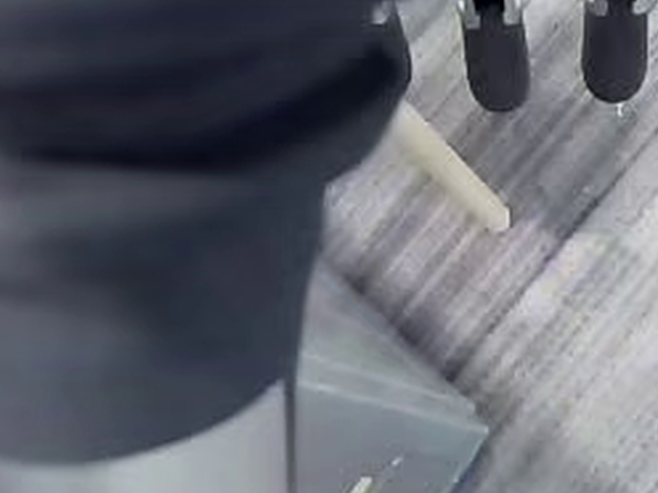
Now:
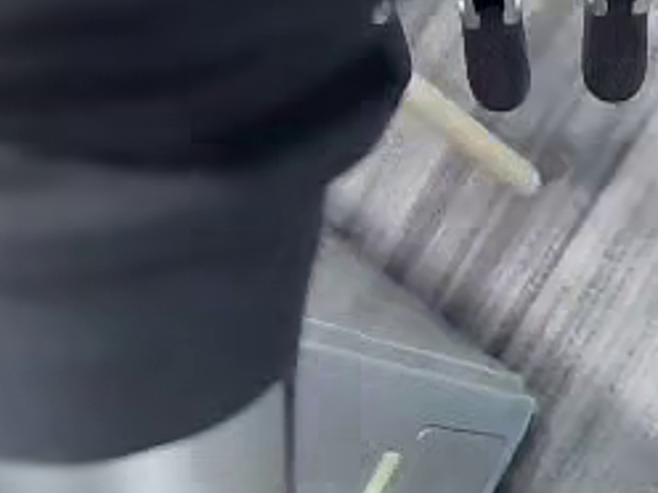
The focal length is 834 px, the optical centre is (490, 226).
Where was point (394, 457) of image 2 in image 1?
[367, 481]
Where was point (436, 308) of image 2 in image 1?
[394, 325]
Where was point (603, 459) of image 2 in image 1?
[541, 490]
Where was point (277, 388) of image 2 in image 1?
on the gripper
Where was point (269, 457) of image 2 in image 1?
on the gripper
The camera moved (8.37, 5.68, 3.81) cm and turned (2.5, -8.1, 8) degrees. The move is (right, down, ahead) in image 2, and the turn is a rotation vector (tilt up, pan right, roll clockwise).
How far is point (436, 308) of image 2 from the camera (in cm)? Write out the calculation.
Match in image 1: (394, 325)
Lens distortion: small
Without the rotation = (394, 325) rotated by (-2.5, 8.1, -8) degrees = (529, 366)
Disparity in x = 529 - 436 = 93 px
Pixels from centre = 529 - 490 = 39 px
Depth = (focal length * move right - pixels from centre * move ahead) / disparity = (834 * 8.37 - 39 * 3.81) / 93 = (6980.58 - 148.59) / 93 = 6831.99 / 93 = 73.5 cm
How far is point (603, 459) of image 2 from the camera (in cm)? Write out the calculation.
Match in image 1: (541, 490)
Lens distortion: small
Without the rotation = (541, 490) rotated by (-2.5, 8.1, -8) degrees = (703, 518)
Disparity in x = 703 - 603 = 100 px
Pixels from centre = 703 - 490 = 213 px
Depth = (focal length * move right - pixels from centre * move ahead) / disparity = (834 * 8.37 - 213 * 3.81) / 100 = (6980.58 - 811.53) / 100 = 6169.05 / 100 = 61.7 cm
